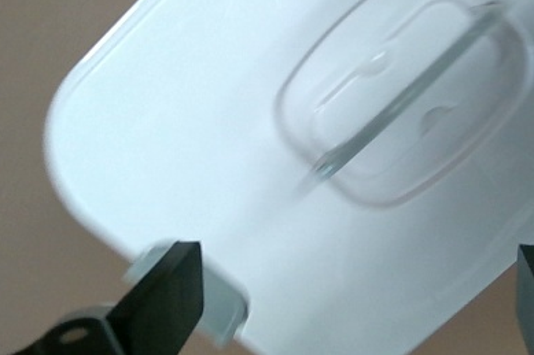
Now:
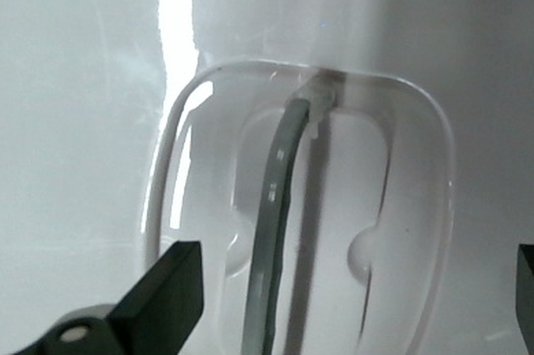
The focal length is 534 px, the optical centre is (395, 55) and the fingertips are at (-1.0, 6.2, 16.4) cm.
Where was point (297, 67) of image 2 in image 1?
out of view
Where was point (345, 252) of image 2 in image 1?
[426, 111]
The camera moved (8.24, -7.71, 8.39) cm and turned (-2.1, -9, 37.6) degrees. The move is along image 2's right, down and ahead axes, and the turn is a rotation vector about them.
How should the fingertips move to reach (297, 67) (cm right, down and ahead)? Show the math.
Match in image 1: out of view, so can't triangulate
Estimated depth ≈ 17.1 cm
Right of the camera = (x − centre x) × depth / focal length = (297 − 395) × 17.1 / 534 = -3.1 cm
Down from the camera = (y − centre y) × depth / focal length = (67 − 55) × 17.1 / 534 = 0.4 cm
From the fingertips = (right, down, depth) − fingertips = (-3.1, 0.4, 17.1) − (-1.0, 6.2, 16.4) = (-2.1, -5.8, 0.7) cm
Would the fingertips close on that exact spot? no
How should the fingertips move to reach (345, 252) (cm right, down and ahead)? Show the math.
Match in image 1: (426, 111)
Lens distortion: small
Corrected for the turn = (426, 111) rotated by (2.1, 9, -37.6) degrees = (528, 36)
Shift in y = 36 − 252 = -216 px
Pixels from centre = 36 − 55 = -19 px
Depth = (focal length × move down − pixels from centre × move ahead) / shift = (534 × (-7.71) − (-19) × 8.39) / (-216) = (-4117.14 − (-159.41)) / (-216) = -3957.73 / (-216) = 18.3 cm
Right of the camera = (x − centre x) × depth / focal length = (345 − 395) × 18.3 / 534 = -1.7 cm
Down from the camera = (y − centre y) × depth / focal length = (252 − 55) × 18.3 / 534 = 6.8 cm
From the fingertips = (right, down, depth) − fingertips = (-1.7, 6.8, 18.3) − (-1.0, 6.2, 16.4) = (-0.7, 0.6, 1.9) cm
Would the fingertips close on that exact spot? no
